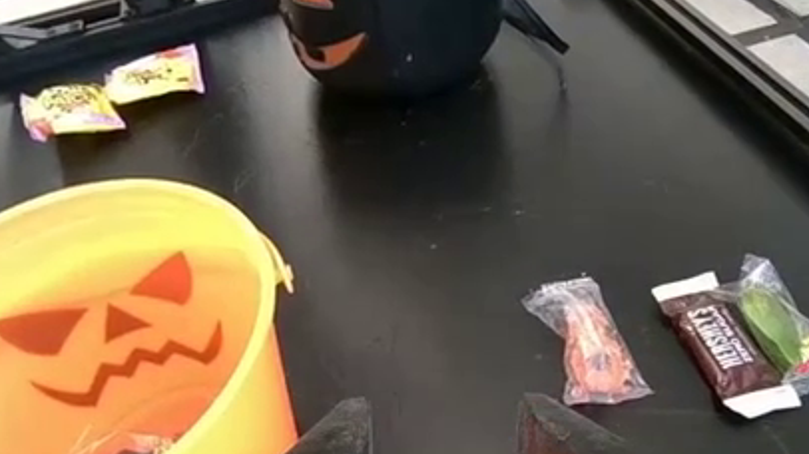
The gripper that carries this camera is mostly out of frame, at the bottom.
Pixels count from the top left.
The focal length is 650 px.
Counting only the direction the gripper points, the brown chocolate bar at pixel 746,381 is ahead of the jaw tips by 16 cm.
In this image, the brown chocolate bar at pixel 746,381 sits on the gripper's right.
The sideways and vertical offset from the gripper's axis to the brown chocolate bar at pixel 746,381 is 15 cm right and 7 cm down.
